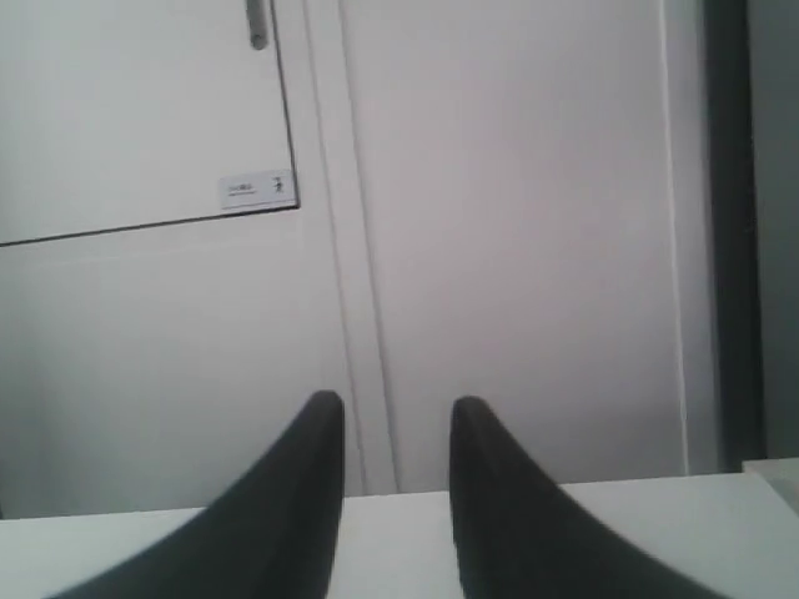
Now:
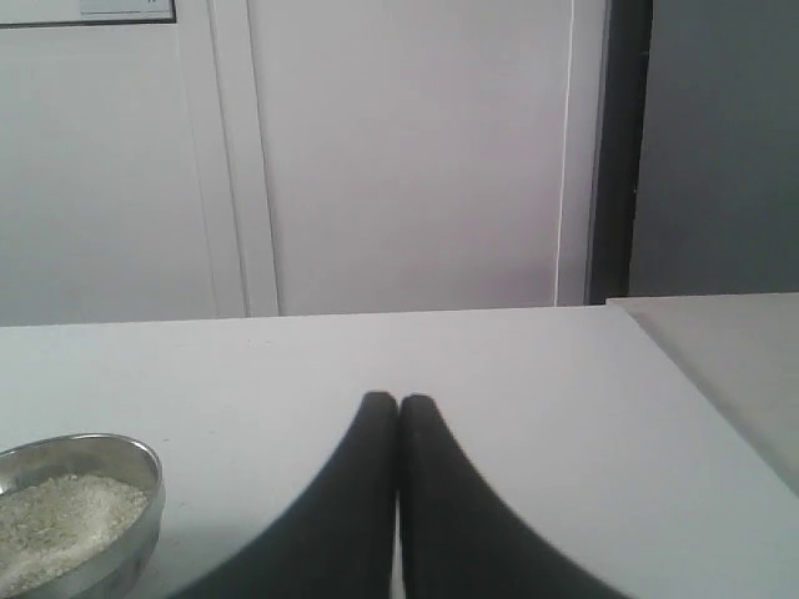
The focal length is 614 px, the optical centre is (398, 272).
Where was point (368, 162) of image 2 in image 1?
[476, 317]
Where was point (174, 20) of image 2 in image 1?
[298, 206]
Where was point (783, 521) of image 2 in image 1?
out of view
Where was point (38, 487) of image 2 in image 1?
out of view
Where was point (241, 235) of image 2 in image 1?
[358, 391]
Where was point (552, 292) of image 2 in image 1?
[681, 440]
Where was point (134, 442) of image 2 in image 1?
out of view
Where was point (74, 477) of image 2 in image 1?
out of view
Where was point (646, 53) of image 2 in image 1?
[749, 195]
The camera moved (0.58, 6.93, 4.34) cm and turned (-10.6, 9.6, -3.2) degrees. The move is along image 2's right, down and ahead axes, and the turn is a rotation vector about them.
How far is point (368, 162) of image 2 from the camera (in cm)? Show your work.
Same point in image 1: (476, 317)
Lens distortion: small
Corrected for the turn = (476, 317) rotated by (10.6, -9.6, 3.2) degrees = (373, 204)
Disparity in y = 204 − 162 = 42 px
Pixels from centre = 204 − 272 = -68 px
Depth = (focal length × move down − pixels from centre × move ahead) ÷ disparity = (614 × 6.93 − (-68) × 4.34) ÷ 42 = (4255.02 − (-295.12)) ÷ 42 = 4550.14 ÷ 42 = 108.3 cm
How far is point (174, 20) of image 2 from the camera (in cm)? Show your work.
Same point in image 1: (298, 206)
Lens distortion: small
Corrected for the turn = (298, 206) rotated by (10.6, -9.6, 3.2) degrees = (189, 72)
Disparity in y = 72 − 20 = 52 px
Pixels from centre = 72 − 272 = -200 px
Depth = (focal length × move down − pixels from centre × move ahead) ÷ disparity = (614 × 6.93 − (-200) × 4.34) ÷ 52 = (4255.02 − (-868)) ÷ 52 = 5123.02 ÷ 52 = 98.5 cm
